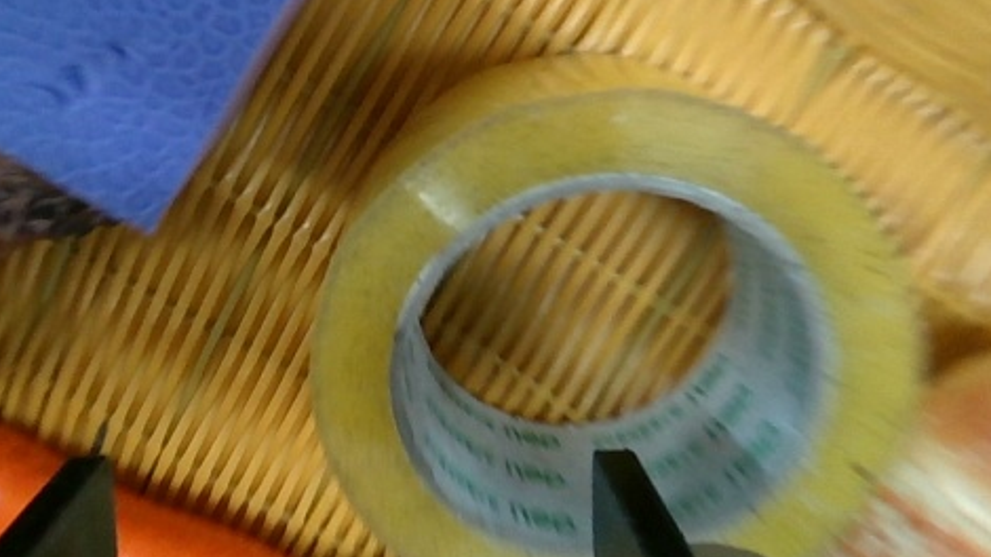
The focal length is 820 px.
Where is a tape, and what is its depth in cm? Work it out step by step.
Position in the image: (768, 444)
Opposite edges: (346, 231), (869, 482)
Apparent span = √((869 − 346)² + (482 − 231)²) = 580 px
Physical span ≈ 10.7 cm
Depth = focal length × physical span ÷ apparent span = 820 × 10.7 ÷ 580 = 15.1 cm
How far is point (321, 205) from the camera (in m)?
0.188
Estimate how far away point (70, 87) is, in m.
0.128
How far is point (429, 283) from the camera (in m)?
0.143
